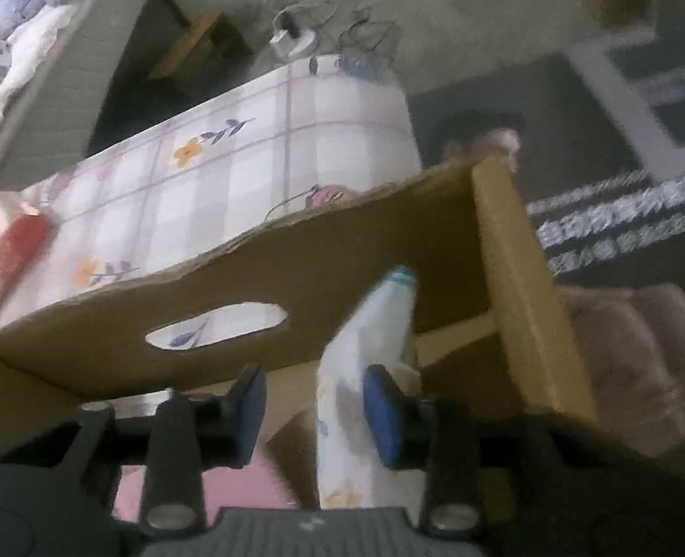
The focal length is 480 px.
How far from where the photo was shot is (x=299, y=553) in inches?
2.01

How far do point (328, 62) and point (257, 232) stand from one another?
30.0 centimetres

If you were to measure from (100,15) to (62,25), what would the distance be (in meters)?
0.211

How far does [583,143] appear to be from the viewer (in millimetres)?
304

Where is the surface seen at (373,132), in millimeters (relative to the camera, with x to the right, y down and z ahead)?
(23, -107, 343)

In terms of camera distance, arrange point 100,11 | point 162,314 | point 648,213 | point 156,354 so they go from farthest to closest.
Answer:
point 100,11, point 648,213, point 156,354, point 162,314

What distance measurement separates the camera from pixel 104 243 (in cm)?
38.3

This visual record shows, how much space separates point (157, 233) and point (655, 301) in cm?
35.1

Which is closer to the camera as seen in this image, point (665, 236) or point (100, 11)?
point (665, 236)

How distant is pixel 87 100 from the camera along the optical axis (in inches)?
37.81

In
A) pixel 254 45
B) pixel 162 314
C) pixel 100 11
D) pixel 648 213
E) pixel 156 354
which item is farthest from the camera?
pixel 254 45

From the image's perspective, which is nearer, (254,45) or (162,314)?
(162,314)

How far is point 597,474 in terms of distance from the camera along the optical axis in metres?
0.063

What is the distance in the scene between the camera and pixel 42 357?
213 millimetres

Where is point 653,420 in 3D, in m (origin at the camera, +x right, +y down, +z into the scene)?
(0.159, 0.072, 0.200)

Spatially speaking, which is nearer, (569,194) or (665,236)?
(665,236)

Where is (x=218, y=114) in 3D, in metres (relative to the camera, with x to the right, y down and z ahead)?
(-0.112, -0.149, 0.411)

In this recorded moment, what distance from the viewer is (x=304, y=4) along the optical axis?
1433 millimetres

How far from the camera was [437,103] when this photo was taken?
37.3 cm

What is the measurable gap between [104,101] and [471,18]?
0.960 m

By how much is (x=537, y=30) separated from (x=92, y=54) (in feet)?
3.627

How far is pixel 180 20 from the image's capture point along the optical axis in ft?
5.195

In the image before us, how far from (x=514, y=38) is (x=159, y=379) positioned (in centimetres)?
111.6
